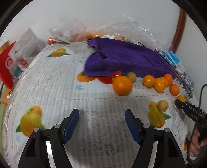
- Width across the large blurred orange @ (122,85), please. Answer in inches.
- approx. 1.6 in
